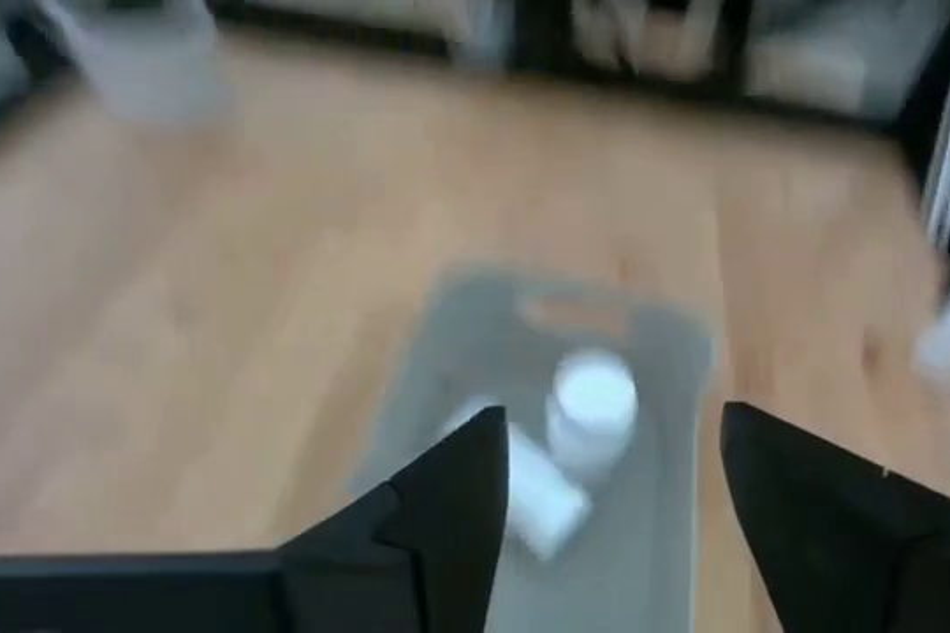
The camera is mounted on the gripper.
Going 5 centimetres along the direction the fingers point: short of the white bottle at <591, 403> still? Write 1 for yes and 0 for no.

1

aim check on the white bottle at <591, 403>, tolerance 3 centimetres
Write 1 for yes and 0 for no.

0

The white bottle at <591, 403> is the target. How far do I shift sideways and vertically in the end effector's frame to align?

right 0.4 centimetres, then down 6.3 centimetres

